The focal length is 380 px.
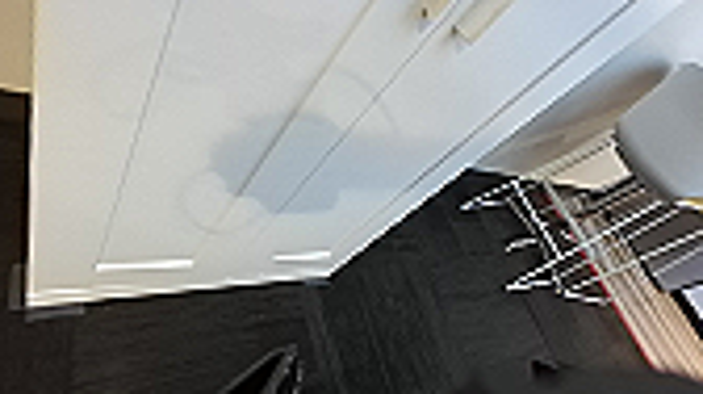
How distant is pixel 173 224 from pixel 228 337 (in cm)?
43.3

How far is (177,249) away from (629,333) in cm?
277.7

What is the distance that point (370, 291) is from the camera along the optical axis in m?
1.37

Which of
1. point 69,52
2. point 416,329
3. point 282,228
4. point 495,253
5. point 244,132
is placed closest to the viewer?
point 69,52

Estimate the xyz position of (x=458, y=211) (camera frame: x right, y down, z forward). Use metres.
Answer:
(0.600, 0.023, 2.018)

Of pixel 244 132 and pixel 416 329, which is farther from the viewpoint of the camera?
pixel 416 329

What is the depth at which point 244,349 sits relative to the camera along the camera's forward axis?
39.84 inches

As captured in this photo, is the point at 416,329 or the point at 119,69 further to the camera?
the point at 416,329

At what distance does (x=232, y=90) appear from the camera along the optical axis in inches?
18.84

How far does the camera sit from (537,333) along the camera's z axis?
1.82 metres

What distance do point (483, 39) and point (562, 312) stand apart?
199.2 centimetres

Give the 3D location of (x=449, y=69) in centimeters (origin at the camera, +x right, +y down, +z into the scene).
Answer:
(15.8, -21.2, 57.4)

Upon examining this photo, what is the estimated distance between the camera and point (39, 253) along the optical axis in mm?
646

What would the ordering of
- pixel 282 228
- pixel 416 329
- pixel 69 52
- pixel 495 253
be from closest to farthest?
1. pixel 69 52
2. pixel 282 228
3. pixel 416 329
4. pixel 495 253

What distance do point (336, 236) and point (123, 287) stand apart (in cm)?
52.2

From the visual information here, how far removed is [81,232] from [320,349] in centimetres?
73.6

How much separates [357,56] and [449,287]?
1336mm

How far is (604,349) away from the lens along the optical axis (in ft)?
6.85

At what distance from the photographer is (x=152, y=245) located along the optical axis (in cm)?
74.4

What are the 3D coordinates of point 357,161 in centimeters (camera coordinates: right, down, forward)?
(2.1, -8.8, 71.7)

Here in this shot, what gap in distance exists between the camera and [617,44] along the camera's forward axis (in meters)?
0.62

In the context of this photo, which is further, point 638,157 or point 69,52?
point 638,157

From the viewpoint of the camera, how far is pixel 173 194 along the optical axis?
62.8 cm
